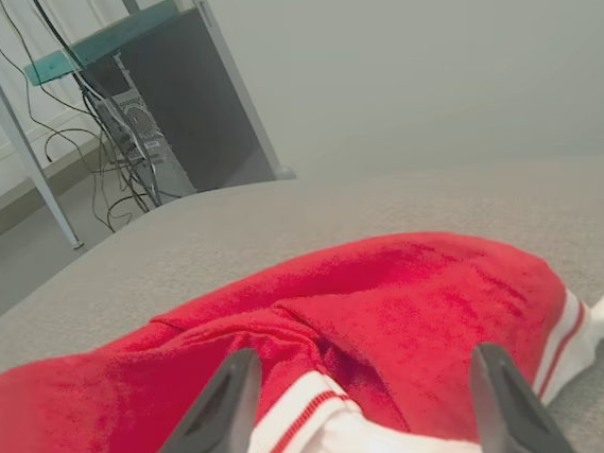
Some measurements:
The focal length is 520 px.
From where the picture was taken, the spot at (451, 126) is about 70.8 cm away.
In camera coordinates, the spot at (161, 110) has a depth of 150.5 cm.
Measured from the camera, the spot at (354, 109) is 78.9 cm away.
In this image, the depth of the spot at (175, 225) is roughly 52.0 cm.
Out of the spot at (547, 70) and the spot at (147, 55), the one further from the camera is the spot at (147, 55).
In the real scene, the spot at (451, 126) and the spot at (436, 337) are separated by 60.7 cm, point to point.
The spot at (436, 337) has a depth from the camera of 14.5 cm.
